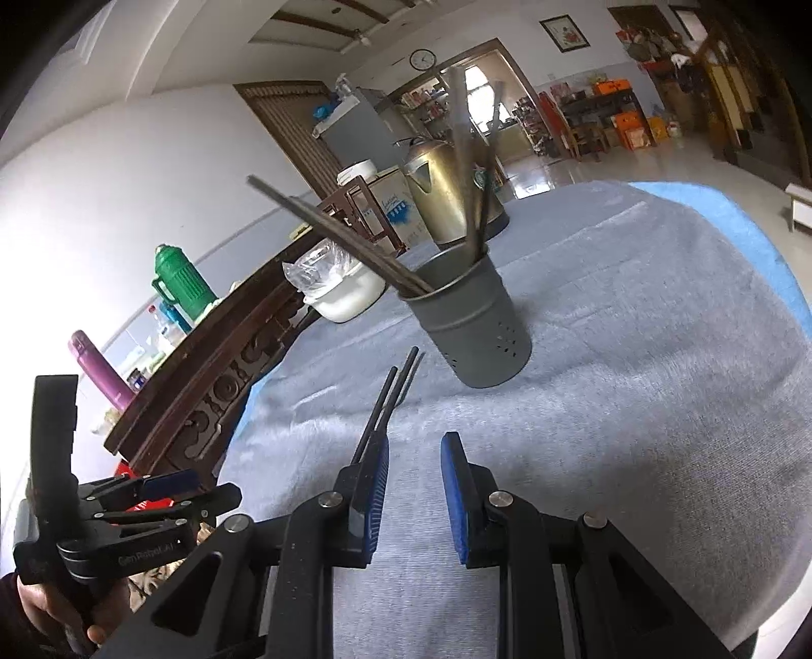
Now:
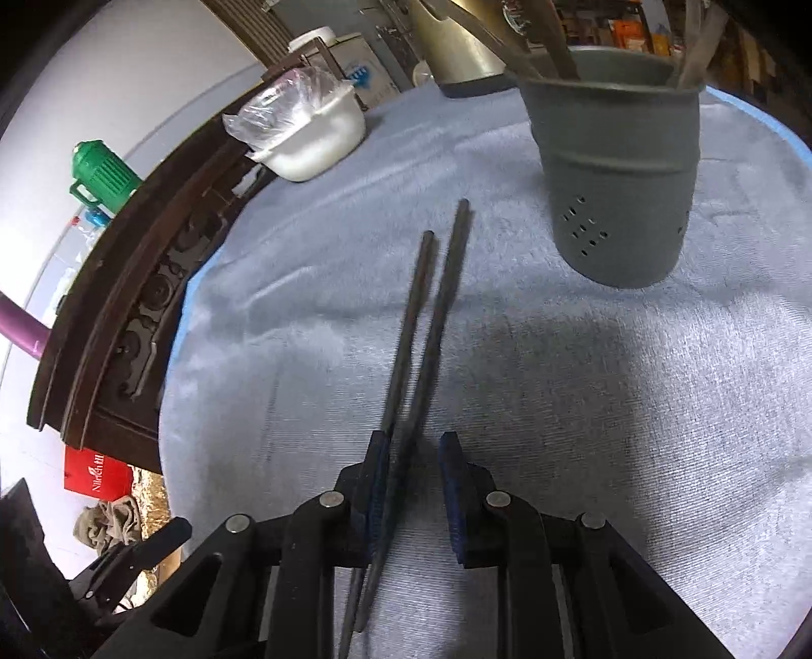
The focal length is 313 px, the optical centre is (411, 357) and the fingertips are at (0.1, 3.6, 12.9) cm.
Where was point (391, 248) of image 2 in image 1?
[377, 377]
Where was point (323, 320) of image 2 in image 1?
[337, 416]
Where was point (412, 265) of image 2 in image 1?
[383, 386]
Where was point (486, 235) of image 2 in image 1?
[426, 367]
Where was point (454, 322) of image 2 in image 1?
[395, 416]
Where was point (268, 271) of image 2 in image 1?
[310, 387]
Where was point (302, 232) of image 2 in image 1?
[335, 363]
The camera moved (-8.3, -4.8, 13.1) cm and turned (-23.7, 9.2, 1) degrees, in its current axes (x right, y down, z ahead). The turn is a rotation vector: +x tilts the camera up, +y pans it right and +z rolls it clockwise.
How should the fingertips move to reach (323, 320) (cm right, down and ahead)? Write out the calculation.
In image 1: (337, 416)
Lens distortion: small
With the camera's turn undone = (337, 416) rotated by (23.7, -9.2, -1) degrees = (280, 286)
Parallax in x = 280 − 323 = -43 px
Pixels from centre = 280 − 411 = -131 px
Depth = (focal length × move right − pixels from centre × move ahead) / parallax = (313 × (-8.3) − (-131) × 13.1) / (-43) = (-2597.9 − (-1716.1)) / (-43) = -881.8 / (-43) = 20.5 cm
Right of the camera ≈ -5.9 cm
Down from the camera ≈ -2.5 cm
From the fingertips = (right, down, depth) − fingertips = (-5.9, -2.5, 20.5) − (0.1, 3.6, 12.9) = (-6.0, -6.1, 7.6) cm
Between the fingers? no
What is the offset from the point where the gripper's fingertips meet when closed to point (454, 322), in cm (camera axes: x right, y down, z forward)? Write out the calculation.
In image 1: (395, 416)
Lens distortion: small
With the camera's turn undone = (395, 416) rotated by (23.7, -9.2, -1) degrees = (343, 285)
Parallax in x = 343 − 454 = -111 px
Pixels from centre = 343 − 411 = -68 px
Depth = (focal length × move right − pixels from centre × move ahead) / parallax = (313 × (-8.3) − (-68) × 13.1) / (-111) = (-2597.9 − (-890.8)) / (-111) = -1707.1 / (-111) = 15.4 cm
Right of the camera = (x − centre x) × depth / focal length = (454 − 411) × 15.4 / 313 = 2.1 cm
Down from the camera = (y − centre y) × depth / focal length = (322 − 357) × 15.4 / 313 = -1.7 cm
From the fingertips = (right, down, depth) − fingertips = (2.1, -1.7, 15.4) − (0.1, 3.6, 12.9) = (2.0, -5.3, 2.5) cm
Between the fingers? no
